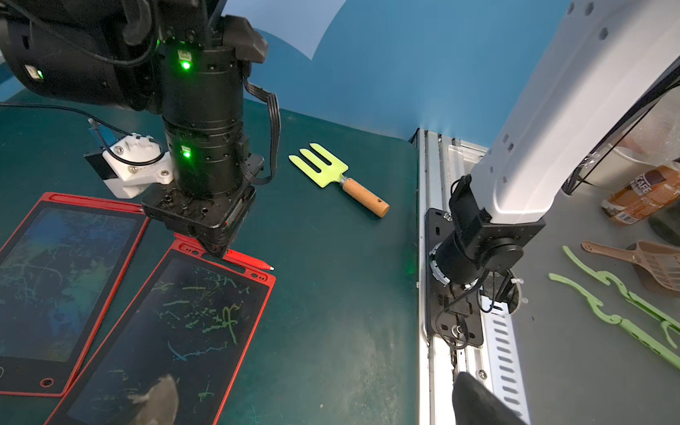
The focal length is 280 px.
Tell me the distance from the viewpoint to point column 582, row 274.
about 47.0 centimeters
Calculate the distance from point column 495, row 381 to point column 238, row 348.
about 30.1 centimeters
Please tell me the depth of point column 401, row 277 as seen from the camera.
about 39.0 centimeters
distance from camera to point column 103, row 299?
about 28.4 centimeters
quick check: point column 238, row 348 or point column 511, row 163 closer to cam?
point column 511, row 163
Distance of point column 495, row 381 from the lens?
about 34.0 centimeters
